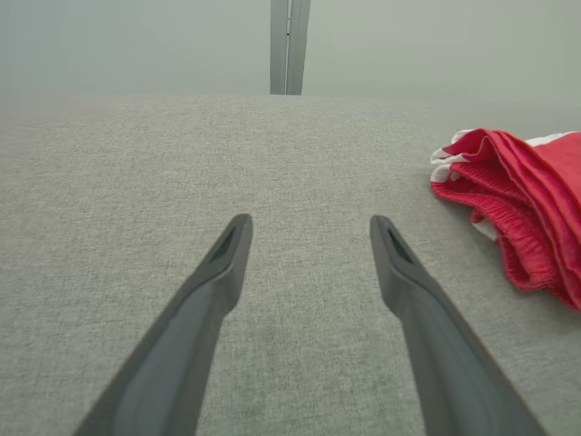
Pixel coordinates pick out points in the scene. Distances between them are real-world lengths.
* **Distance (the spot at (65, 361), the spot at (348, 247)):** 15 cm
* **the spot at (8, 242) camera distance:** 17 cm
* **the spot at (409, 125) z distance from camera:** 30 cm
